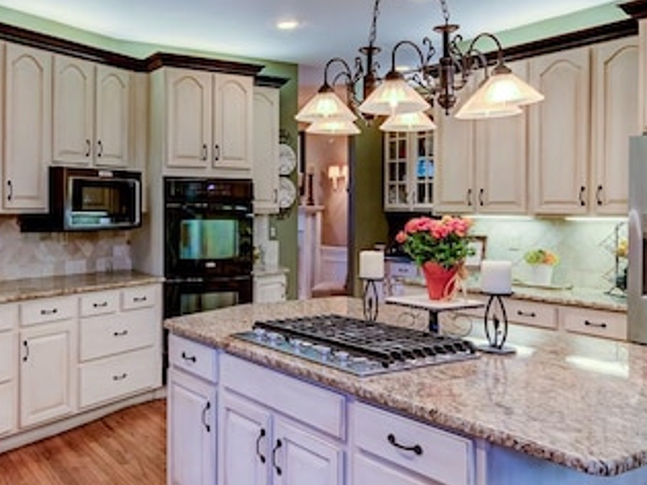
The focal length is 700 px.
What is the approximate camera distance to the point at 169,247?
484cm

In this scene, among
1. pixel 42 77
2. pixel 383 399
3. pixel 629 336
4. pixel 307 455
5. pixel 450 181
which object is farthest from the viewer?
pixel 450 181

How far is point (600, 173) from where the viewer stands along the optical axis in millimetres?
4191

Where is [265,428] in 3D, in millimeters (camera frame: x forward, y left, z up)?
(2354, 199, -629)

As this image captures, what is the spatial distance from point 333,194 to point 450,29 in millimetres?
7493

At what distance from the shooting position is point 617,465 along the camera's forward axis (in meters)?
1.41

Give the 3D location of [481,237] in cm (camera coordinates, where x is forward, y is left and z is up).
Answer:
(521, -113, 3)

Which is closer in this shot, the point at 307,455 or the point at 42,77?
the point at 307,455

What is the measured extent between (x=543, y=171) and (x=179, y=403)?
2.73 metres

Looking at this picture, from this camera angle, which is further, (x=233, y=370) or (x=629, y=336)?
(x=629, y=336)

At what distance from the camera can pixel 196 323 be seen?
2.87m

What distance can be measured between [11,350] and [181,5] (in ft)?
7.52

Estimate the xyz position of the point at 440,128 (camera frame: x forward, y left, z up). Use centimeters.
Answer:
(509, -81, 80)

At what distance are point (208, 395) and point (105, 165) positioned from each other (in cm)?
253

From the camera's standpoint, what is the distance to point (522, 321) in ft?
13.7

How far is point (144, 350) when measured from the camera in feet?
15.3

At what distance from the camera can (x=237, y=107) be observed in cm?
518

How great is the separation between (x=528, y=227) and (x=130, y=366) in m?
2.85

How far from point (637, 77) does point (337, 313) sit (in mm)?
2255

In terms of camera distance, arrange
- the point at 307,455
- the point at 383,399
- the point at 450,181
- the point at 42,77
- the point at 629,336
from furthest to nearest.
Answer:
the point at 450,181 > the point at 42,77 > the point at 629,336 > the point at 307,455 > the point at 383,399

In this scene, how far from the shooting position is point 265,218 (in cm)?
594

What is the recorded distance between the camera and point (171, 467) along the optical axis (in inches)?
117
